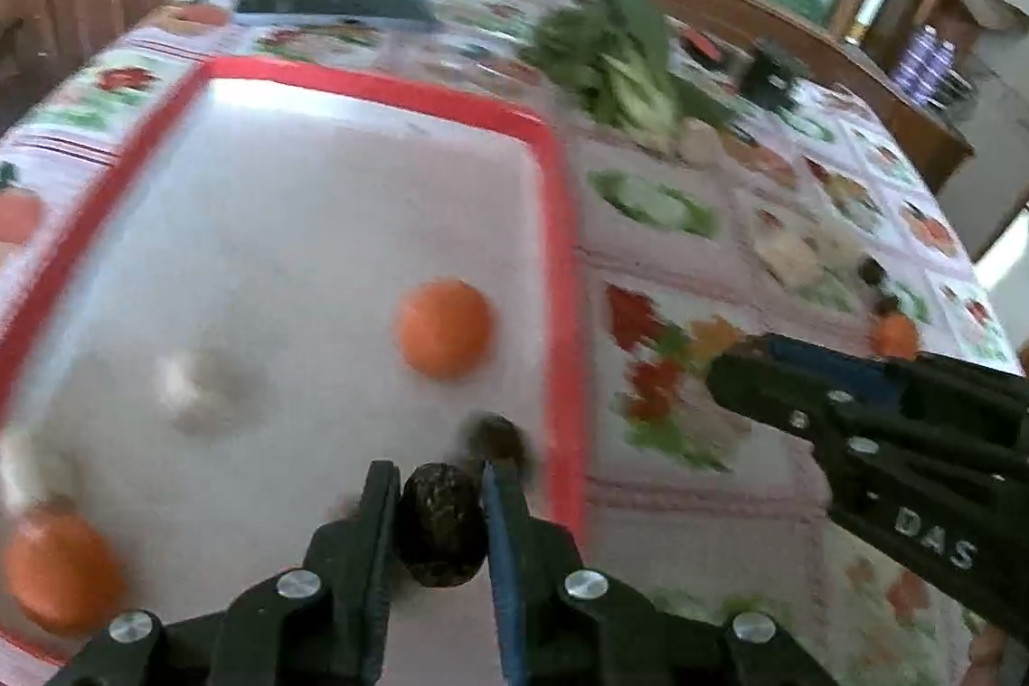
1. Given a 56 mm finger opening, is the orange located at [445, 320] too wide?
A) No
B) Yes
A
2. To land on the dark fruit located at [439, 532], should the orange located at [445, 320] move up or down on screen?
A) down
B) up
A
3. If the robot picked up the orange located at [445, 320] and carried it to the dark fruit located at [439, 532], would that object end up farther from the camera or closer to it than where it started?
A) farther
B) closer
B
